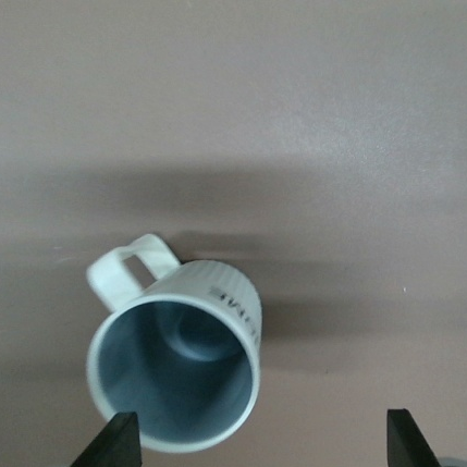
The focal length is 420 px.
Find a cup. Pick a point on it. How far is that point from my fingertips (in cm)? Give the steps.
Where the fingertips would meet: pixel (264, 416), depth ≈ 16.4 cm
Cup: pixel (172, 359), depth ≈ 28.1 cm
Ahead = object depth − fingertip depth = 28.1 − 16.4 = 11.7 cm
Right of the fingertips ≈ -6.9 cm
Down from the fingertips ≈ 0.5 cm
Distance = √(ahead² + right² + down²) = √(11.7² + (-6.9)² + 0.5²) = 13.6 cm
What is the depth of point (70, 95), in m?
0.26
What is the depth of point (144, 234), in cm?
28.5
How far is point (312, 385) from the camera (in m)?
0.31
